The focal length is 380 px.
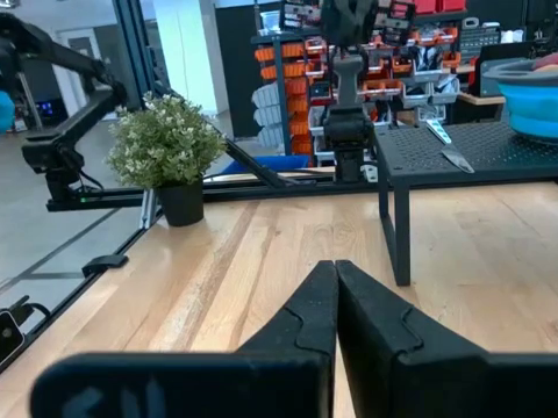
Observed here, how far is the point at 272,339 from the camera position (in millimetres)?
61

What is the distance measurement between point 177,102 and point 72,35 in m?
4.685

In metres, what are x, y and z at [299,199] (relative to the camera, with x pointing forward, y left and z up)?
(0.726, -0.040, 0.019)

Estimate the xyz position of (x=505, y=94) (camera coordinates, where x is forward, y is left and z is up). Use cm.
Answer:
(42.1, -26.3, 13.3)

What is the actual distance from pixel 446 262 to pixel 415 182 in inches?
5.76

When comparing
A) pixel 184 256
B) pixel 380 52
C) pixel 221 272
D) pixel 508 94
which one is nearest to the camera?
pixel 508 94

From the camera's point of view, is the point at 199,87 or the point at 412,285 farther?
the point at 199,87

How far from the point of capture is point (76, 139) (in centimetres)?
77.8

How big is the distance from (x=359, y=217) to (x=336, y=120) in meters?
0.190

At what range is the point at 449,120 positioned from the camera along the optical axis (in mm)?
2192

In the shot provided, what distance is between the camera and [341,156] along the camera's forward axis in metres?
0.711

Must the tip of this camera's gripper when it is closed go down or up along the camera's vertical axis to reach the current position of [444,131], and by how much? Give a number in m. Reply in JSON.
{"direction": "up", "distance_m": 0.128}

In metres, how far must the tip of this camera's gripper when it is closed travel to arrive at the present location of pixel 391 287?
0.347

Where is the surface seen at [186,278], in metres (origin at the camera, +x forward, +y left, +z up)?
(0.505, 0.123, -0.092)

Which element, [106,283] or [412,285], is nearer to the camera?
[412,285]

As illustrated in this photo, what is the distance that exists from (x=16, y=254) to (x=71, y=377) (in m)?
3.239

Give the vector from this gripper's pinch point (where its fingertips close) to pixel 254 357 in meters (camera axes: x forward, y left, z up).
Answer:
(-0.074, 0.018, 0.005)

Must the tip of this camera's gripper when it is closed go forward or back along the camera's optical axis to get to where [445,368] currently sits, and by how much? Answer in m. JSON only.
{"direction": "back", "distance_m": 0.068}

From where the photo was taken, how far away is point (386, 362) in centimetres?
5.9

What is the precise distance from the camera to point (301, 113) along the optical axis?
106.22 inches

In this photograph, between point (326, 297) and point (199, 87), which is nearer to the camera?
point (326, 297)

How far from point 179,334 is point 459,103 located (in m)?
2.277

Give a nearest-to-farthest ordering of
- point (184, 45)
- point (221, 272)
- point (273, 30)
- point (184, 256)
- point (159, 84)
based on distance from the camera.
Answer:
point (221, 272) < point (184, 256) < point (159, 84) < point (273, 30) < point (184, 45)

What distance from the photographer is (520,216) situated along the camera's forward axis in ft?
1.802

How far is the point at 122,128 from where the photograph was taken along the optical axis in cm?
58.8

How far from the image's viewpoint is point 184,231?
0.649 metres

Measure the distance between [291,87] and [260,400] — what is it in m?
2.771
